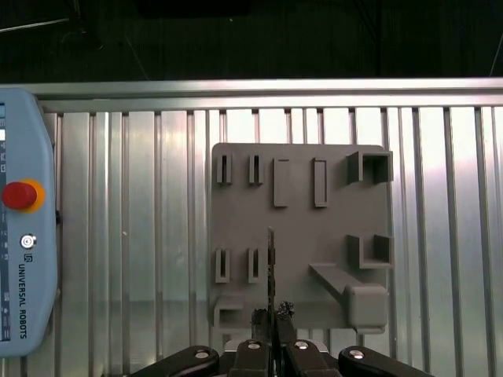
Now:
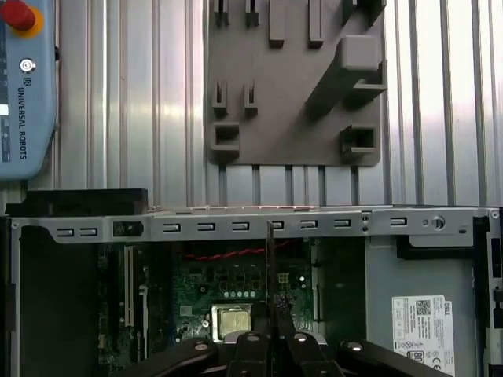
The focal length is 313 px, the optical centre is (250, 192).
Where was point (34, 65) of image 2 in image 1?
[34, 240]
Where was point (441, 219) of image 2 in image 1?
out of view
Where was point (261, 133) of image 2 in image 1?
[265, 296]
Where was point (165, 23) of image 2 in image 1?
[167, 180]
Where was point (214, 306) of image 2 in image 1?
out of view
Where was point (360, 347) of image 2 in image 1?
on the gripper
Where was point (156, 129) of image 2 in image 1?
[159, 291]
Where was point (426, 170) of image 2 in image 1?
[433, 330]
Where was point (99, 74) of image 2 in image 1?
[100, 233]
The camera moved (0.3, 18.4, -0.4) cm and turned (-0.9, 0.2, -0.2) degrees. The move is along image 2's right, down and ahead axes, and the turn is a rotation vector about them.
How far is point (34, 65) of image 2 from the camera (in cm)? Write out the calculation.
Same point in image 1: (34, 240)
Lens distortion: small
Corrected for the turn = (34, 240) rotated by (0.9, -0.2, 0.2) degrees = (33, 234)
Shift in y = 234 - 65 = 169 px
Pixels from centre = 234 - 192 = 42 px
Depth = (focal length * move down - pixels from centre * move ahead) / shift = (313 * 18.4 - 42 * (-0.4)) / 169 = (5759.2 - (-16.8)) / 169 = 5776 / 169 = 34.2 cm
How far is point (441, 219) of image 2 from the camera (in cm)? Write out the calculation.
Same point in image 1: out of view, so can't triangulate
Estimated depth: about 20.5 cm
